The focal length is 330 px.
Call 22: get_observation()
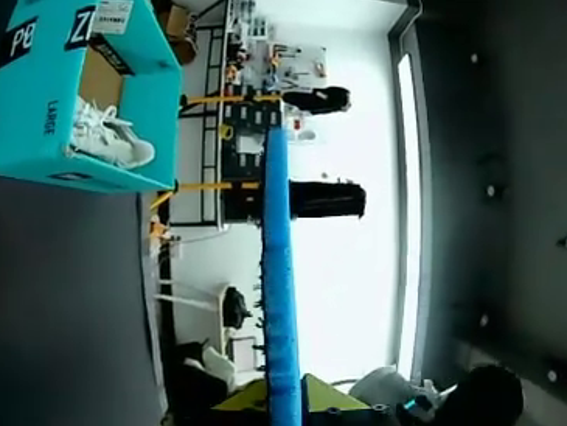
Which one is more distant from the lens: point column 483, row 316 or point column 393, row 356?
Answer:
Point column 393, row 356
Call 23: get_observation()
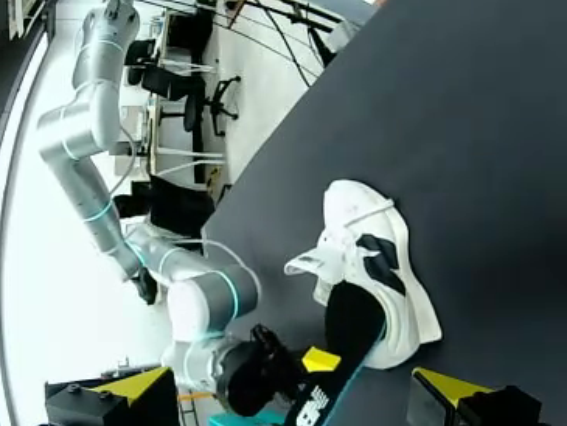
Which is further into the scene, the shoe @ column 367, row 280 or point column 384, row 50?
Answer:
Point column 384, row 50
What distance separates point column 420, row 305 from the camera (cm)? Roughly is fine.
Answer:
Approximately 40 cm
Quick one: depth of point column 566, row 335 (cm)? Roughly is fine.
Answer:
Approximately 23 cm
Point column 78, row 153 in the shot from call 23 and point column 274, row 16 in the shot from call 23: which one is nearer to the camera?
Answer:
Point column 78, row 153 in the shot from call 23
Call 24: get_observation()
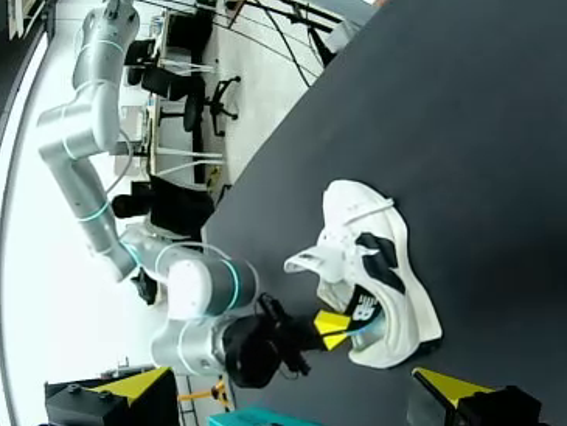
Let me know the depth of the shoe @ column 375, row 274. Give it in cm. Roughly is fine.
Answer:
Approximately 40 cm
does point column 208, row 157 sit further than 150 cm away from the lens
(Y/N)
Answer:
Y
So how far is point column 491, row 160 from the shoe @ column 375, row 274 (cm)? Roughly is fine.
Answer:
Approximately 20 cm
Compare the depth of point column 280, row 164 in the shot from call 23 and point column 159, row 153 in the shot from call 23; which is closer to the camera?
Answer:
Point column 280, row 164 in the shot from call 23
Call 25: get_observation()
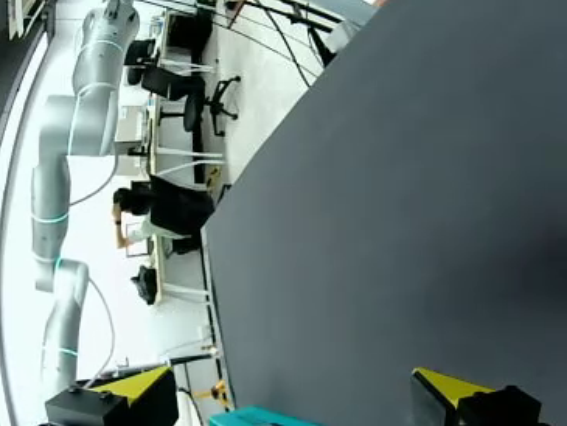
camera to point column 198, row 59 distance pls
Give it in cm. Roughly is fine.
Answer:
Approximately 468 cm
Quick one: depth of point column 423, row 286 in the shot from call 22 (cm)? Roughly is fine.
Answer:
Approximately 291 cm
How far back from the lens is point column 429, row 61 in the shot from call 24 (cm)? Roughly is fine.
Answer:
Approximately 40 cm
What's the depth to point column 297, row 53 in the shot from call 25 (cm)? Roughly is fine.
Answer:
Approximately 219 cm
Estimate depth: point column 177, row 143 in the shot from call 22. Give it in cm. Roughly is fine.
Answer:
Approximately 323 cm
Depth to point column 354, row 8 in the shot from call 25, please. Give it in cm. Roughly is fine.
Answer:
Approximately 88 cm
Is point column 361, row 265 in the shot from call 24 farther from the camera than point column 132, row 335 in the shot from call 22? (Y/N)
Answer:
N
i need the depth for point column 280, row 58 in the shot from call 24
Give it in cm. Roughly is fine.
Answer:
Approximately 242 cm
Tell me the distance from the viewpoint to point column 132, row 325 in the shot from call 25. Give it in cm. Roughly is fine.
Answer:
Approximately 294 cm
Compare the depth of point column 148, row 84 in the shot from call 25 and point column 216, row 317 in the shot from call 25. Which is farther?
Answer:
Point column 148, row 84 in the shot from call 25
